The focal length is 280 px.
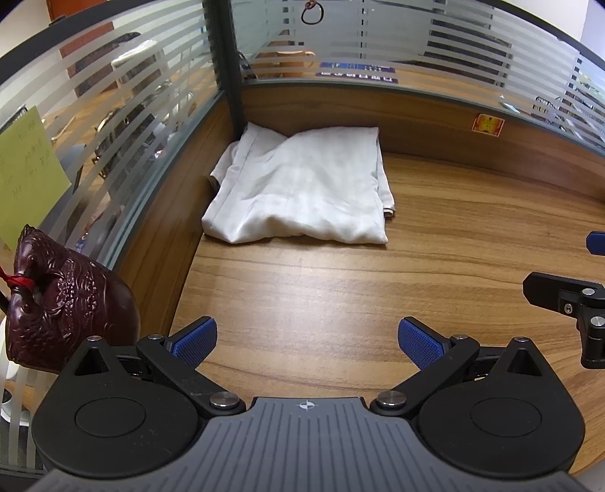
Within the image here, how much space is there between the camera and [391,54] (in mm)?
292

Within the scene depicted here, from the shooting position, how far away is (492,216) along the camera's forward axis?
1.206 feet

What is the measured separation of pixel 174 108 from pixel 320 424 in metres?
0.31

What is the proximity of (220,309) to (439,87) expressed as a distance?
42.2 cm

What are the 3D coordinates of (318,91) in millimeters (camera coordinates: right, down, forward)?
(21, -241, 353)

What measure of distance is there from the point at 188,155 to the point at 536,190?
58.8 centimetres

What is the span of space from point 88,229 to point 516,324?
452 mm

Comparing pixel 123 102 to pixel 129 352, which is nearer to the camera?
pixel 129 352

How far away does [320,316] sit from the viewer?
296 mm

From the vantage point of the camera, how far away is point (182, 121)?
27.1cm

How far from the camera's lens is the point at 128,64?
0.532ft

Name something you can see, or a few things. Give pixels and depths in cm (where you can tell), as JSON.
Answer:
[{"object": "white garment", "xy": [303, 189], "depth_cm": 35.0}, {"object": "wooden desk", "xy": [340, 288], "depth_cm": 31.3}, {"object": "dark red carved ornament", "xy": [64, 303], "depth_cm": 10.5}, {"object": "yellow note", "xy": [27, 166]}]

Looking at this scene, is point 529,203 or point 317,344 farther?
point 529,203

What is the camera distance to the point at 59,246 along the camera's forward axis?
0.12 meters

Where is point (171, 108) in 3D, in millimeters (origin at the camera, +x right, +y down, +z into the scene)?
(-138, -161, 245)

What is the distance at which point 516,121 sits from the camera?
32.5 cm

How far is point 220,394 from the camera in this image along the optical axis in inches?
2.62

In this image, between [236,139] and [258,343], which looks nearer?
[258,343]
